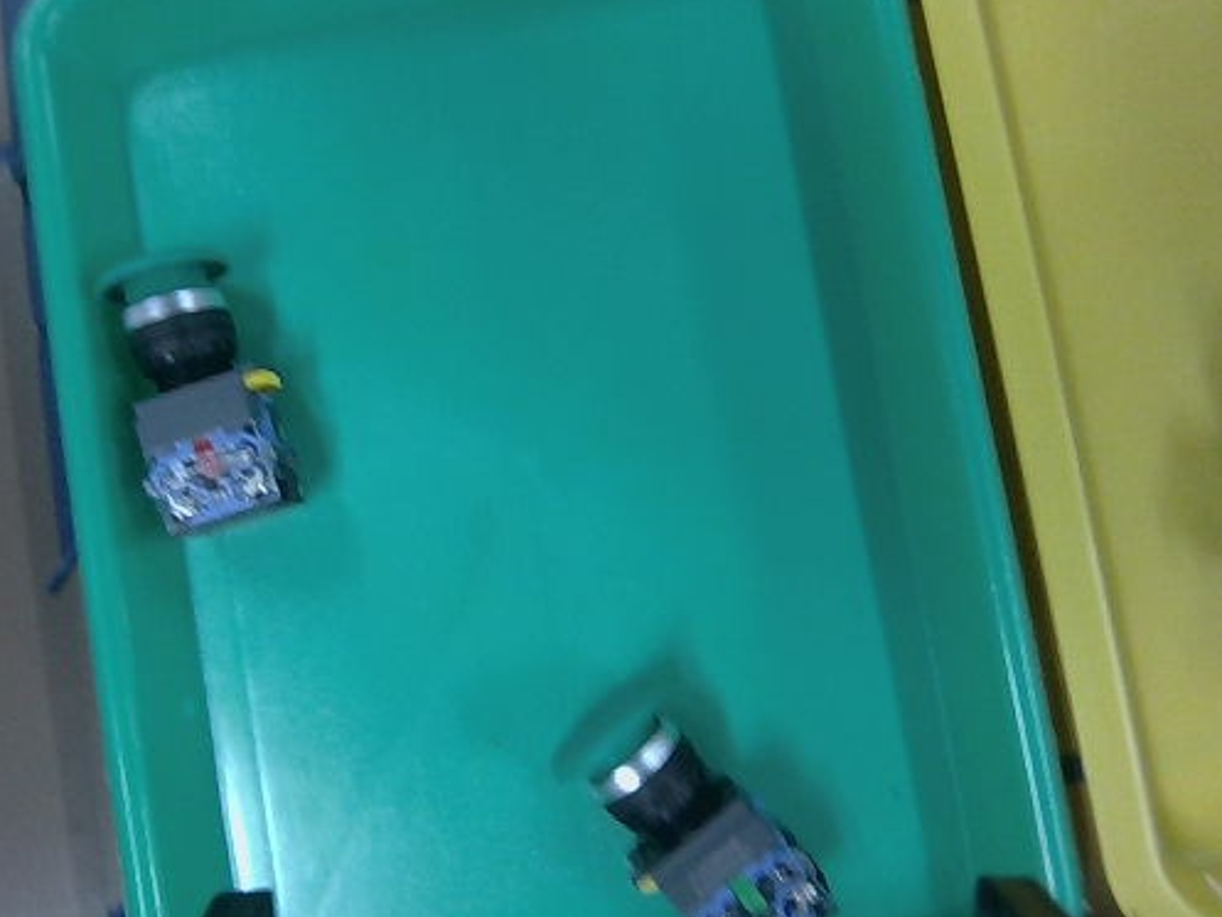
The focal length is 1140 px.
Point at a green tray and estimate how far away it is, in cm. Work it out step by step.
Pixel: (564, 188)
Opposite edges: (81, 546), (984, 419)
Span in the image = √((984 − 81)² + (546 − 419)²) = 912 px
Actual span ≈ 24.7 cm
Distance = focal length × actual span ÷ span in the image = 1140 × 24.7 ÷ 912 = 30.9 cm
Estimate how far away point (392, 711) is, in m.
0.333
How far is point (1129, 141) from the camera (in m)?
0.331
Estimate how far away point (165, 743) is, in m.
0.321
